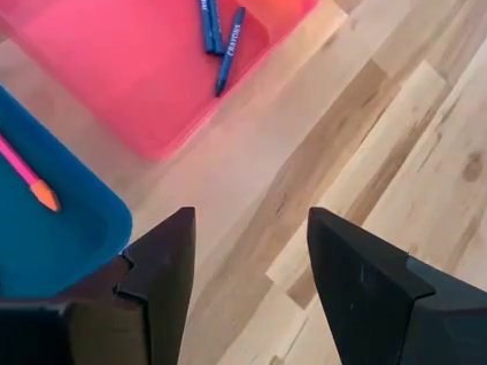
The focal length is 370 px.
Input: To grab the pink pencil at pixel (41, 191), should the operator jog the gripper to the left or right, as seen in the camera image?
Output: Left
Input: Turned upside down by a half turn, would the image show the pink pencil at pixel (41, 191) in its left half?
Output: No
